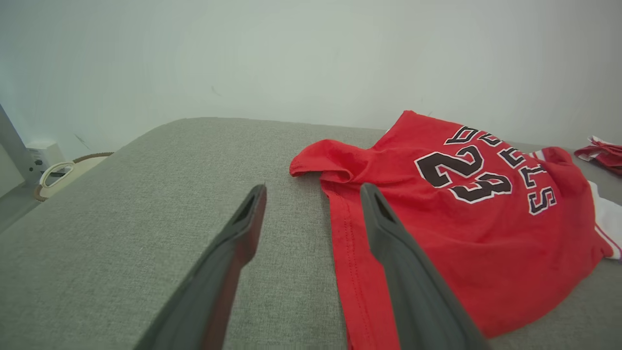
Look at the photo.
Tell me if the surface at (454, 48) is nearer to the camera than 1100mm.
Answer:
yes
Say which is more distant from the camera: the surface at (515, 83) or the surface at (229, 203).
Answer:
surface at (515, 83)
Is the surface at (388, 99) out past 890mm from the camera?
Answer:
no
